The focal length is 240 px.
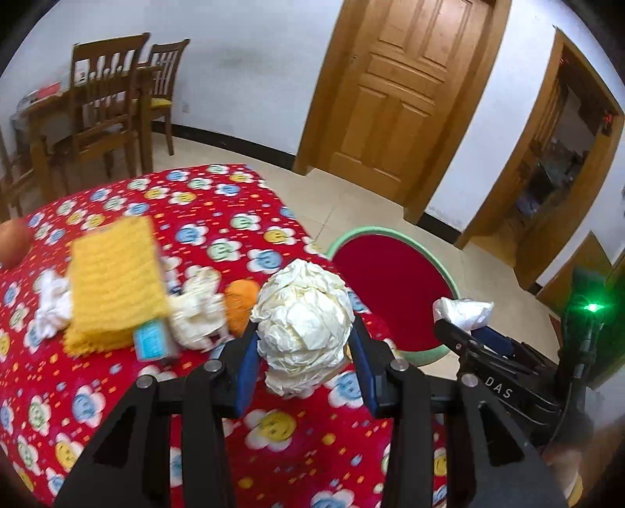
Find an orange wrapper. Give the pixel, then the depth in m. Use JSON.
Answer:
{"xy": [240, 304], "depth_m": 0.185}

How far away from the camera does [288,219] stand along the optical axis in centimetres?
32.8

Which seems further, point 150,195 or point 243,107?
point 243,107

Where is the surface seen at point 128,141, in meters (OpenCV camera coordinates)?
(-0.952, -0.614, 0.878)

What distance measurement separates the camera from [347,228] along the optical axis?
1.358m

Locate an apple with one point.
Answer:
[13, 242]

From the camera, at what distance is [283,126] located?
151.1 centimetres

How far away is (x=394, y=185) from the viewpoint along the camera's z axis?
169.7 centimetres

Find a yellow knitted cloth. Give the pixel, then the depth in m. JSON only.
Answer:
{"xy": [113, 281], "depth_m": 0.121}

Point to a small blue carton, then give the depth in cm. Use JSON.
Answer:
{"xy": [150, 338], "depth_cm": 12.5}

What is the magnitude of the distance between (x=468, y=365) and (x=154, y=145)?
2297 millimetres

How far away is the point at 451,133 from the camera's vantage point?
1.148 metres

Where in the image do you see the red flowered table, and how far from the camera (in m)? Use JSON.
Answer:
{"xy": [195, 219], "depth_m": 0.285}

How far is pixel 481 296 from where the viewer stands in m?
1.253

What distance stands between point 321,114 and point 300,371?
1.683m

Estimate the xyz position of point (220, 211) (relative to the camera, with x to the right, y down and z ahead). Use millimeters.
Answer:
(-122, -65, 308)

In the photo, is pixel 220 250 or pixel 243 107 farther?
pixel 243 107

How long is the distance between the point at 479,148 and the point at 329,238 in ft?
3.738

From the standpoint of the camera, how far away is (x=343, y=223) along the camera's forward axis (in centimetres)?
138.5

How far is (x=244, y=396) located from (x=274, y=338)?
2.8 centimetres

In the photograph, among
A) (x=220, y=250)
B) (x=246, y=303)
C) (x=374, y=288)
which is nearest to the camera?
(x=246, y=303)

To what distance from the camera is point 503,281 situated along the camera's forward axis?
1.468 metres
